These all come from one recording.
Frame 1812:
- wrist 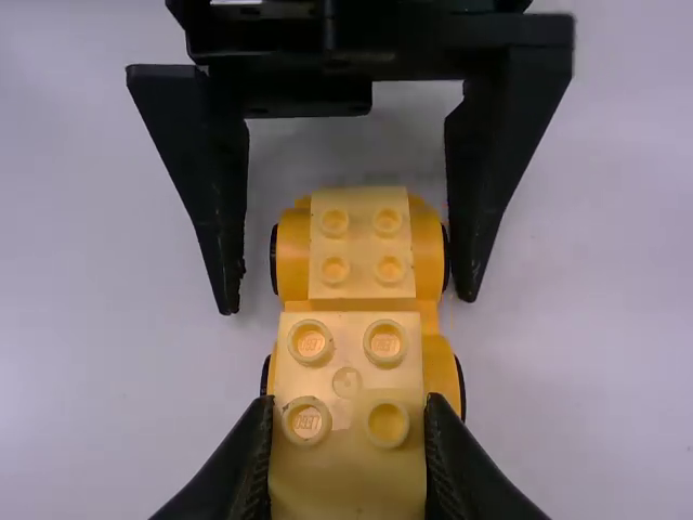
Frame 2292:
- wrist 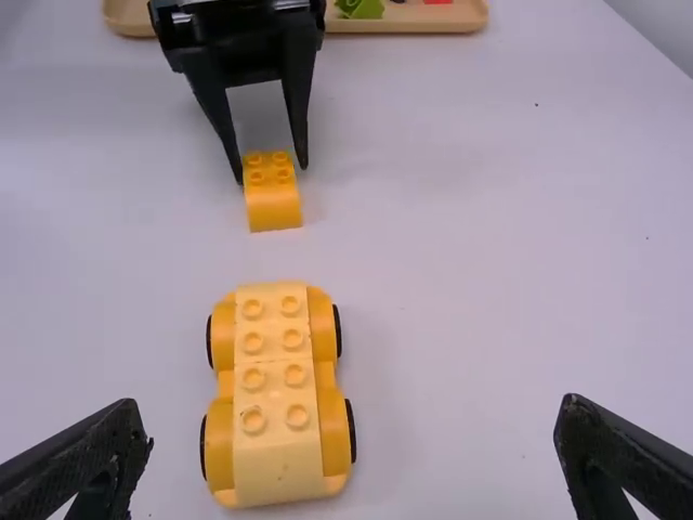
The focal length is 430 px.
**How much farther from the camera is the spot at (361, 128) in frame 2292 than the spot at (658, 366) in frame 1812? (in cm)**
17.8

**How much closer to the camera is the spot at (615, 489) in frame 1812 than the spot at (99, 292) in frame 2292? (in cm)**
9.3

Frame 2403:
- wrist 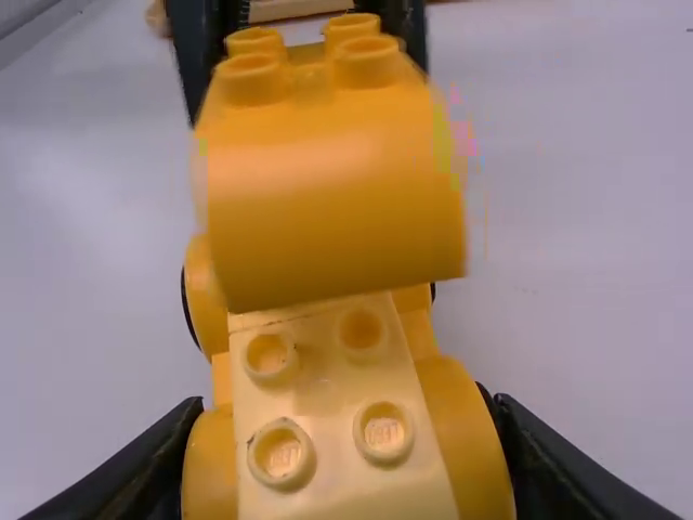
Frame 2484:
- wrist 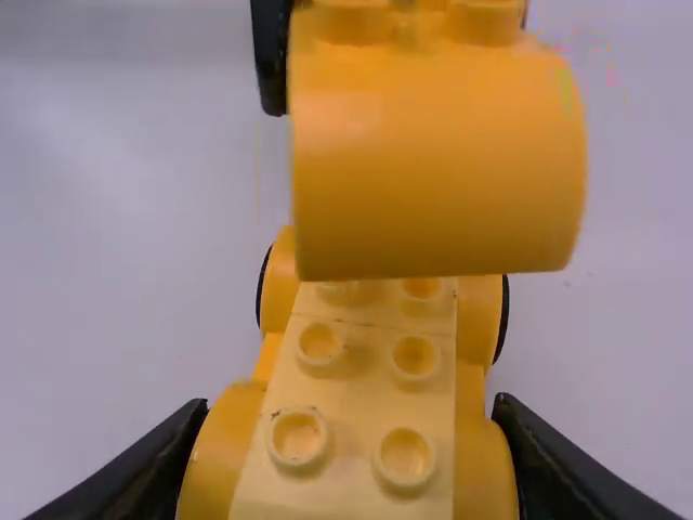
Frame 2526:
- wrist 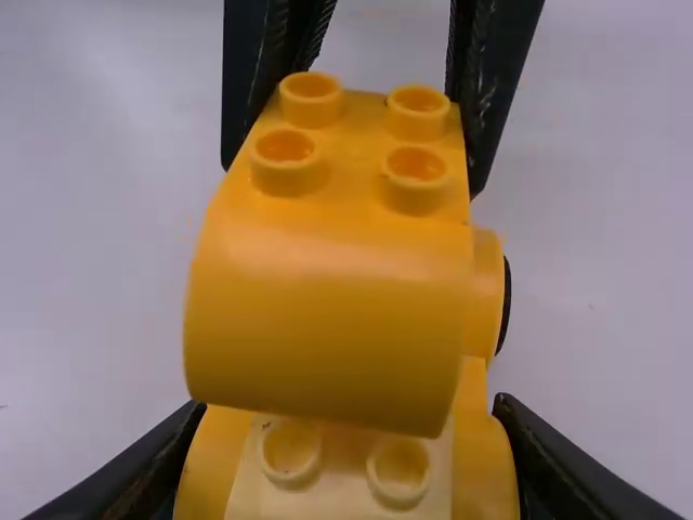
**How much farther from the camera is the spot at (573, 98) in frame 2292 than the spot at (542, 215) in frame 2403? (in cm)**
22.8

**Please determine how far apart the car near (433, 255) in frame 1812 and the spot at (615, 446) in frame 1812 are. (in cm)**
9.0

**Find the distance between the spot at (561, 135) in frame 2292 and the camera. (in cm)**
34.3

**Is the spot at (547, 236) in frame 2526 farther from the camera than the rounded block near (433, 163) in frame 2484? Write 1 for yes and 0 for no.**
1

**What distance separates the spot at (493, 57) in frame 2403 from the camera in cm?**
24.9

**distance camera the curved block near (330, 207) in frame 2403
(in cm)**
5.2

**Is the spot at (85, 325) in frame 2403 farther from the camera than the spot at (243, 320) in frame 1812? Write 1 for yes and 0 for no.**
0

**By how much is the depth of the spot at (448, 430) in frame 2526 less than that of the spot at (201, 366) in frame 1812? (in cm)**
8.5

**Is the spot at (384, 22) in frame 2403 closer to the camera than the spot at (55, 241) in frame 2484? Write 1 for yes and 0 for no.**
1

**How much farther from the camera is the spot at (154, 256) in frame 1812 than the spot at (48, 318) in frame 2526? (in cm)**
5.0

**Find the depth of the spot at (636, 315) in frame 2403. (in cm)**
11.9

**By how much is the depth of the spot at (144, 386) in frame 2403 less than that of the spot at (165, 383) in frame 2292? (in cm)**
8.2

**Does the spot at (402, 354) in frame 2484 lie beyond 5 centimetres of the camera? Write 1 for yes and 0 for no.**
1

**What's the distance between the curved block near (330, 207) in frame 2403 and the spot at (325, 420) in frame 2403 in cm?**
3.5

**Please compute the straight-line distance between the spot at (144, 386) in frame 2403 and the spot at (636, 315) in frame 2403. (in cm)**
14.1

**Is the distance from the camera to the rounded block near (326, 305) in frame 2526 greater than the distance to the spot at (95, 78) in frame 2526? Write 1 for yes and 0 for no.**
0

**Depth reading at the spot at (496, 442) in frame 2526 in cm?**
7.4

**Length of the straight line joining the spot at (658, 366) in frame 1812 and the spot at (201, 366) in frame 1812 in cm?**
16.6

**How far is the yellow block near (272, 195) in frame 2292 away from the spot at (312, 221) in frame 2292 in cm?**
3.3

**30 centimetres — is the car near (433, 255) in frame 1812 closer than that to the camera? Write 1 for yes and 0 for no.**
1

